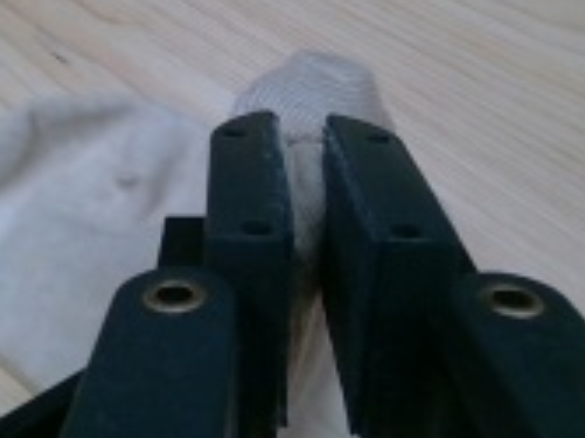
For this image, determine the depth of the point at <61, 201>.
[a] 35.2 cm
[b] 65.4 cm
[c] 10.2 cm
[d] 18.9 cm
d
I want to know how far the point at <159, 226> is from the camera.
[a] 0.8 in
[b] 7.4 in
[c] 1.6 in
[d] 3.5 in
b
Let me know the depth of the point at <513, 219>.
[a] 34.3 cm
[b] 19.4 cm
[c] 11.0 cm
b
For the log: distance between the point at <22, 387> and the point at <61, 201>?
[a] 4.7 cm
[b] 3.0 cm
a
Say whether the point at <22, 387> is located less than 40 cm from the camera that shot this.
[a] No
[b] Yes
b
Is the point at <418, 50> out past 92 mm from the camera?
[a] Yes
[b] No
a
